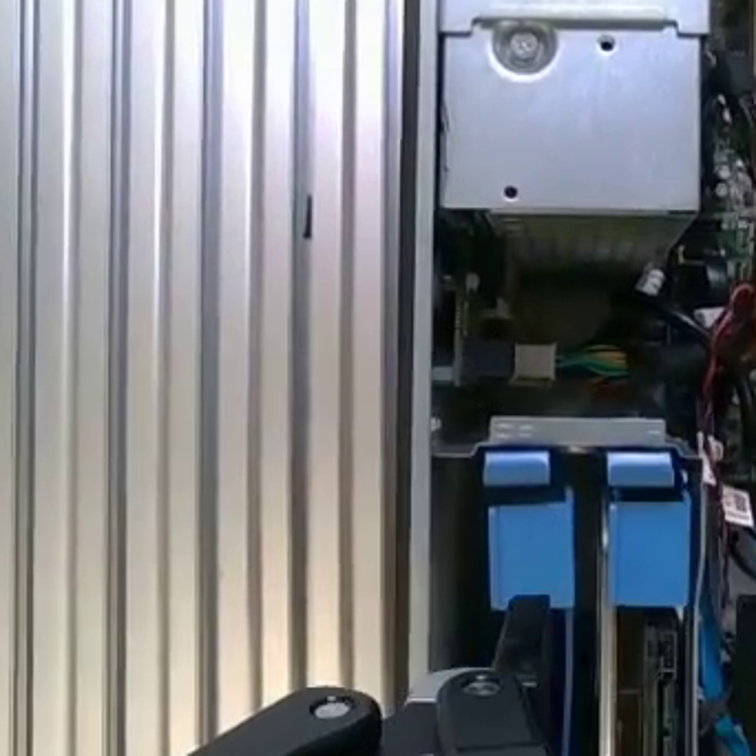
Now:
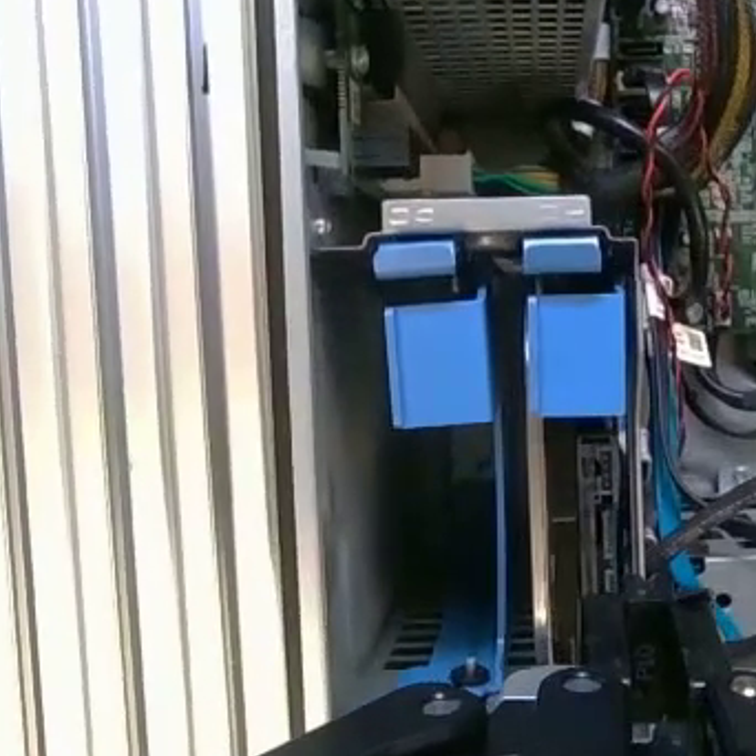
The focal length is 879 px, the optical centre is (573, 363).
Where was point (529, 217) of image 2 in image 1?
[612, 435]
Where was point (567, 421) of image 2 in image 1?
[637, 609]
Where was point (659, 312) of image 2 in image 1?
[712, 479]
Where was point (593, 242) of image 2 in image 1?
[666, 459]
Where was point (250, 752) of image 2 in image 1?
out of view
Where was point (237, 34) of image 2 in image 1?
[339, 192]
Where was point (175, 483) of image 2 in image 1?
[259, 593]
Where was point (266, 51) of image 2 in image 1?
[405, 299]
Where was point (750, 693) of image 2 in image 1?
on the gripper
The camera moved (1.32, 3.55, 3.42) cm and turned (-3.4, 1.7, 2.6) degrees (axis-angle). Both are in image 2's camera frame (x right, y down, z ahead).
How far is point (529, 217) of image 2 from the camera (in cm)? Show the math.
In image 1: (612, 435)
Lens distortion: small
Without the rotation = (612, 435) rotated by (3.4, -1.7, -2.6) degrees = (588, 381)
Shift in y = 381 - 217 = 164 px
Pixels from centre = 381 - 363 = 18 px
Depth = (focal length × move down - pixels from centre × move ahead) / shift = (879 × 3.55 - 18 × 3.42) / 164 = (3120.45 - 61.56) / 164 = 3058.89 / 164 = 18.7 cm
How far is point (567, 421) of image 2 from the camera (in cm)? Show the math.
In image 1: (637, 609)
Lens distortion: small
Without the rotation = (637, 609) rotated by (3.4, -1.7, -2.6) degrees = (620, 551)
Shift in y = 551 - 421 = 130 px
Pixels from centre = 551 - 363 = 188 px
Depth = (focal length × move down - pixels from centre × move ahead) / shift = (879 × 3.55 - 188 × 3.42) / 130 = (3120.45 - 642.96) / 130 = 2477.49 / 130 = 19.1 cm
